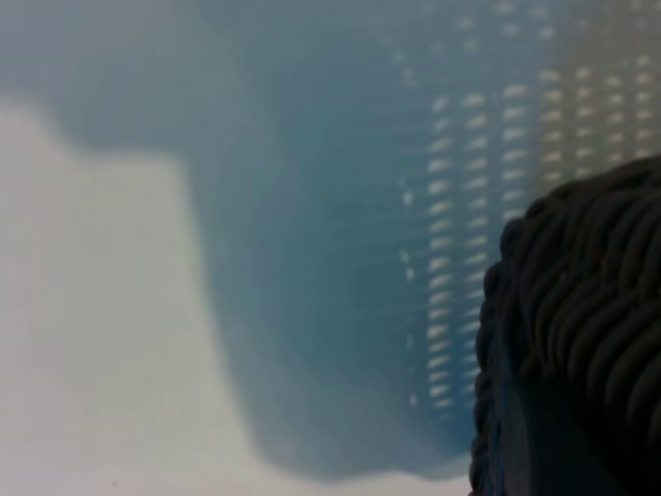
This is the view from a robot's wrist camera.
> Out of the point at column 34, row 250 and the point at column 349, row 197, which is closer in?
point at column 34, row 250
> Work out how far the point at column 290, row 237 is from the camera's viewpoint. (Unit: cm) Digits only.
15.5
> Of the point at column 128, row 117 and the point at column 22, row 400, which sits deeper in the scene?
point at column 22, row 400
> What is the distance between the camera and the point at column 171, row 333 (cm)? Digits only.
15.5
> what depth is the point at column 14, row 37 at
(Unit: cm) Digits only.
11.4
